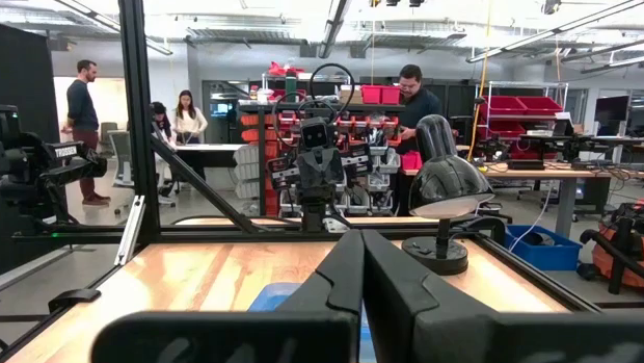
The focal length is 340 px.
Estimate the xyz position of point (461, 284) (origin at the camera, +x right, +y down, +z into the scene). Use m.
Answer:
(0.234, 0.172, 0.558)

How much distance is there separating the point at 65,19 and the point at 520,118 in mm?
5542

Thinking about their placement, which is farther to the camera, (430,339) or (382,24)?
(382,24)

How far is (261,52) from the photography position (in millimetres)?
4776

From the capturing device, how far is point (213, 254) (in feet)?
2.21

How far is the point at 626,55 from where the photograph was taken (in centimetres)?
449.7

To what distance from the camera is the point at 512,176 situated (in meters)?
2.29

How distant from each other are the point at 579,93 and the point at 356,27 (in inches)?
126.96

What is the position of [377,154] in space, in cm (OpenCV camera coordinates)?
(35.9, -17.3, 217.7)

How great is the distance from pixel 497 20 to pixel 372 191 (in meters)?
3.41

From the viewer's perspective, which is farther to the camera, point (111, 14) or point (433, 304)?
point (111, 14)

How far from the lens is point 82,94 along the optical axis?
3.64 metres

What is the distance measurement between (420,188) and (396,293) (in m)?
0.47

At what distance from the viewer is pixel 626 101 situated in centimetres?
342.4

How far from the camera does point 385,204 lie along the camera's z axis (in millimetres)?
2254

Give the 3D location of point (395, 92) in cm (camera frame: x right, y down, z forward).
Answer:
(47.2, -57.4, 216.9)

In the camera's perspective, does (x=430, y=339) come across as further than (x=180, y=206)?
No

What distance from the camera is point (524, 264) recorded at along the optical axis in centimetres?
60.3

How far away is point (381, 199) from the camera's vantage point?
2251mm

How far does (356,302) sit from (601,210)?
4.37m

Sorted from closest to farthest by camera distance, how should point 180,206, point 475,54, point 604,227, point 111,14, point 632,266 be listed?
point 632,266 → point 604,227 → point 180,206 → point 111,14 → point 475,54

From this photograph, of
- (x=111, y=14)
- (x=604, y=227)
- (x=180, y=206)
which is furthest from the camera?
(x=111, y=14)

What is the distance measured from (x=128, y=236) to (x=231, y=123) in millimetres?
4346
